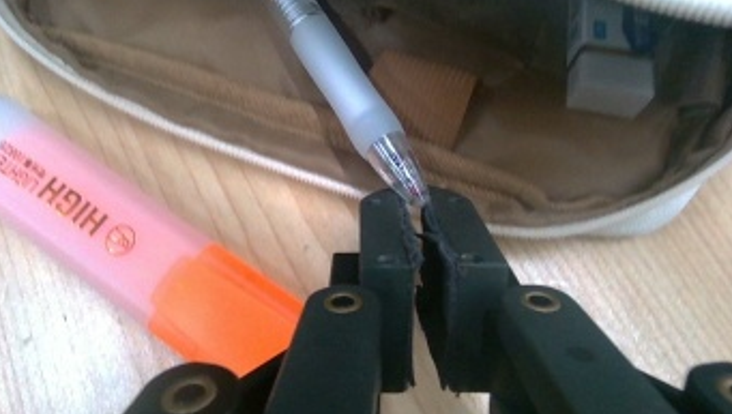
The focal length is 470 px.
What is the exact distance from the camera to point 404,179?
9.0cm

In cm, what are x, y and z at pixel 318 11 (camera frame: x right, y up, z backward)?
(-1.0, 4.1, -9.8)

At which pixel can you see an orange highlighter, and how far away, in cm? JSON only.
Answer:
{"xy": [78, 226], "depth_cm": 10.9}

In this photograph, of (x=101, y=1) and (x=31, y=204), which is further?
(x=101, y=1)

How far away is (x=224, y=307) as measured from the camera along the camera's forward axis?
10.1 cm

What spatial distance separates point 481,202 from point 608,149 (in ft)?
0.12

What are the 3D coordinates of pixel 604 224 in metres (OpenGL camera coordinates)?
(0.054, -0.004, -0.105)

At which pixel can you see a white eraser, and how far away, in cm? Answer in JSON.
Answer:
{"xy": [608, 61], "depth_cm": 11.0}

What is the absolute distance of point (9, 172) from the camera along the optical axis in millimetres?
115

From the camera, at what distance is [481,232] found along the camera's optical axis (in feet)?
0.26

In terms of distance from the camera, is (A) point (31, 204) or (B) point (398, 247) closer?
(B) point (398, 247)

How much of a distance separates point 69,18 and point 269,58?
0.06 m

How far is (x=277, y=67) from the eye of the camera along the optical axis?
0.13 metres

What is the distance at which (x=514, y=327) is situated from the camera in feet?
0.21

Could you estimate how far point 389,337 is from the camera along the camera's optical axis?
7.4cm

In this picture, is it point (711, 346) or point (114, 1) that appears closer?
point (711, 346)

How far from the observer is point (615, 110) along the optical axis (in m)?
0.11

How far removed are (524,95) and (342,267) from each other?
0.226 ft

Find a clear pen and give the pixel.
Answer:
(329, 61)

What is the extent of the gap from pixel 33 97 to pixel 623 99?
0.536ft
